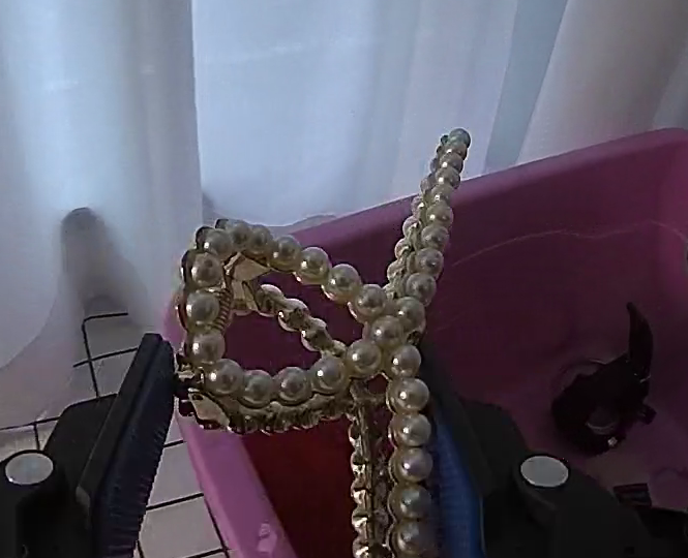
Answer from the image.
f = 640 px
Prompt: Depth reading at the point at (x=467, y=44)?
Options: 66 centimetres | 31 centimetres
Response: 31 centimetres

Prompt: What depth does the camera see the point at (x=585, y=199) at?
Options: 35 centimetres | 22 centimetres | 9 centimetres | 14 centimetres
Response: 35 centimetres

Prompt: The point at (x=398, y=218): less than 19 centimetres from camera?
Options: Yes | No
Response: No

